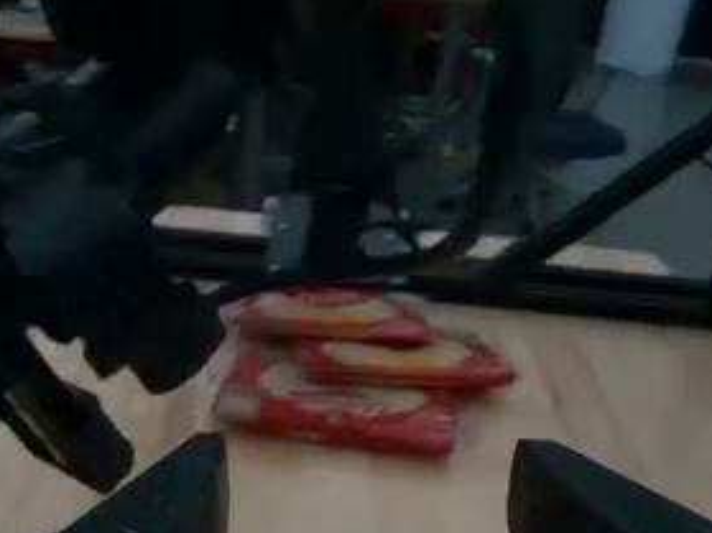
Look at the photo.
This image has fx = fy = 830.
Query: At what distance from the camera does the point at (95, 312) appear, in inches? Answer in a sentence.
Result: From the viewpoint of this photo, the point at (95, 312) is 9.2 in away.
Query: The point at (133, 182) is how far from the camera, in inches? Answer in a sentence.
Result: The range from the camera to the point at (133, 182) is 11.0 in.
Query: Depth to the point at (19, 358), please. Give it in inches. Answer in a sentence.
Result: Looking through the camera, the point at (19, 358) is about 10.3 in away.
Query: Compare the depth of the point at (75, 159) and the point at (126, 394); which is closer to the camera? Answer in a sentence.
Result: Between the point at (126, 394) and the point at (75, 159), the nearer to the camera turns out to be the point at (75, 159).
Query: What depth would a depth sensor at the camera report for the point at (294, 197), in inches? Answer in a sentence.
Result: The distance from the camera to the point at (294, 197) is 31.1 in.
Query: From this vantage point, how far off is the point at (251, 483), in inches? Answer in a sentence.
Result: The point at (251, 483) appears at a camera distance of 19.3 in.
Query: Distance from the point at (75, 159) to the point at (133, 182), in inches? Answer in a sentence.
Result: Between the point at (133, 182) and the point at (75, 159), the distance is 0.9 in.
